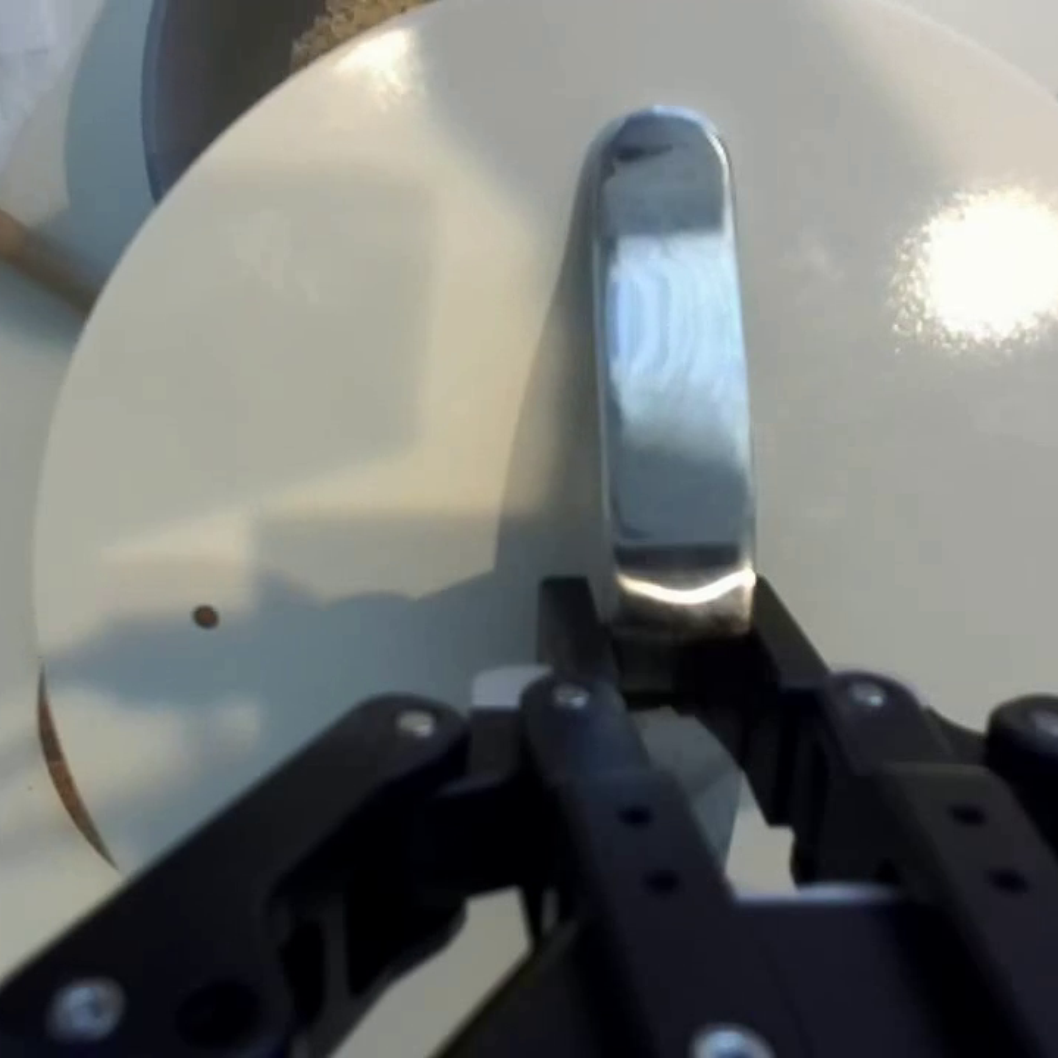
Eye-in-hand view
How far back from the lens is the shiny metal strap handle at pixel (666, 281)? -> ~15.8 centimeters
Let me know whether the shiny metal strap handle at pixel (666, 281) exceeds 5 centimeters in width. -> no
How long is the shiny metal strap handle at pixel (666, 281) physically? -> ~8.0 centimeters
